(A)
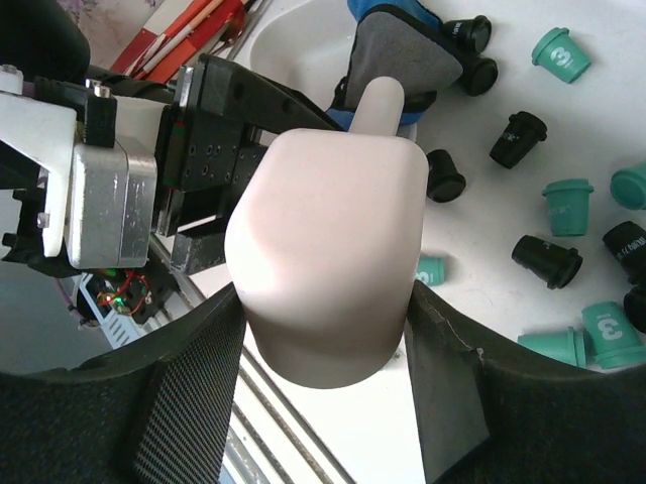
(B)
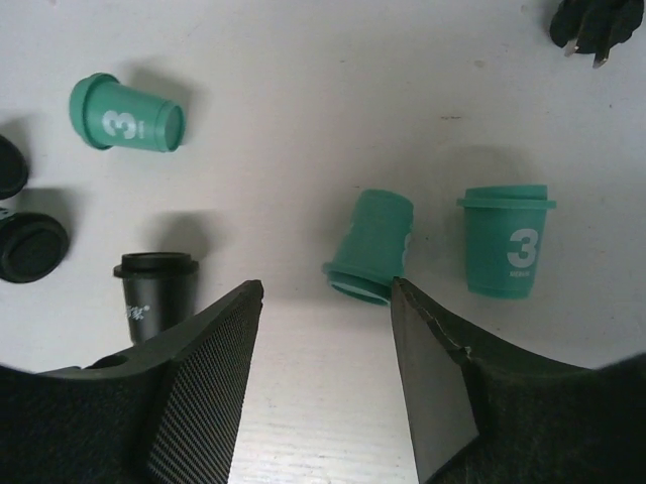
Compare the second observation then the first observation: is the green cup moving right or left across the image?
Right
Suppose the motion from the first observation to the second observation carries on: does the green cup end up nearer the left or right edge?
Left
